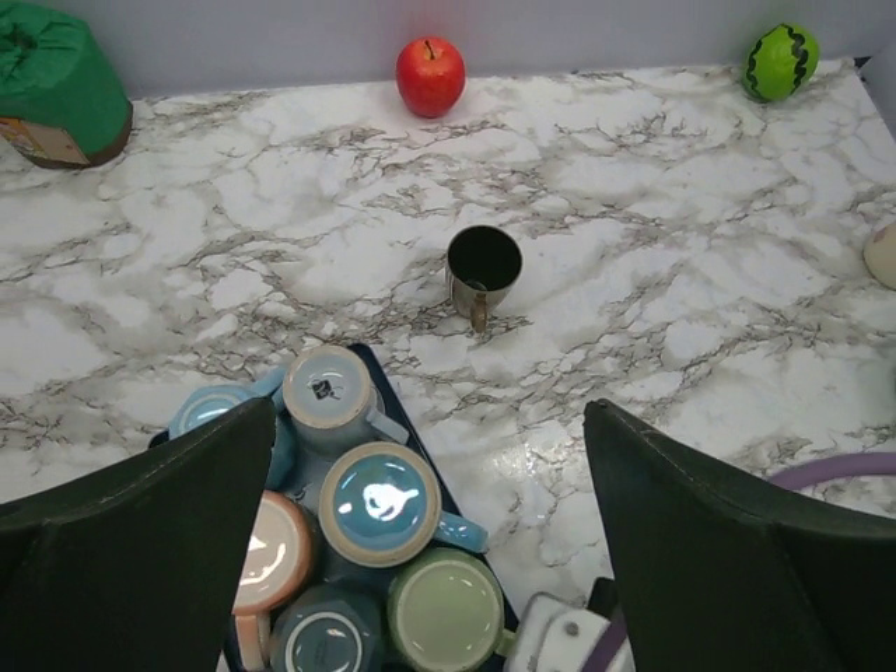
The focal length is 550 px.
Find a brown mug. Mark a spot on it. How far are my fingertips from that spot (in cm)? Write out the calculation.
Where the fingertips would meet: at (428, 412), depth ≈ 14.9 cm
Brown mug: at (483, 266), depth ≈ 52.5 cm
Ahead = object depth - fingertip depth = 52.5 - 14.9 = 37.6 cm
Right of the fingertips ≈ 3.7 cm
Down from the fingertips ≈ -9.1 cm
Distance = √(ahead² + right² + down²) = √(37.6² + 3.7² + (-9.1)²) = 38.9 cm
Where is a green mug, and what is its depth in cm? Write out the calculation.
Pixel: (445, 598)
Opposite edges: (389, 628), (502, 595)
Span in pixels = √((502 - 389)² + (628 - 595)²) = 118 px
Actual span ≈ 8.1 cm
Distance from the camera = focal length × actual span / span in pixels = 550 × 8.1 / 118 = 37.8 cm
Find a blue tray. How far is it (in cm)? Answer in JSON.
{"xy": [303, 483], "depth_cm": 47.9}
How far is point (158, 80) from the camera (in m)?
0.59
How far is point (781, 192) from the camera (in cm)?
66.5
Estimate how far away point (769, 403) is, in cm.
56.2
